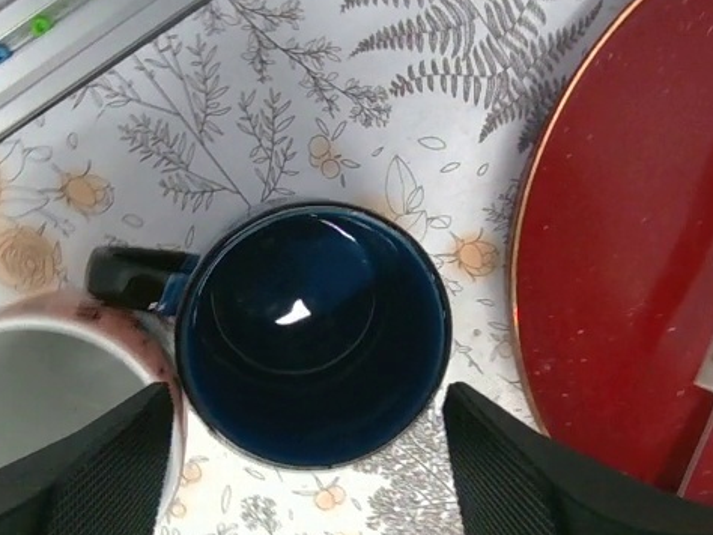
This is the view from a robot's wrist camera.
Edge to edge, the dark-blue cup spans 88 millimetres.
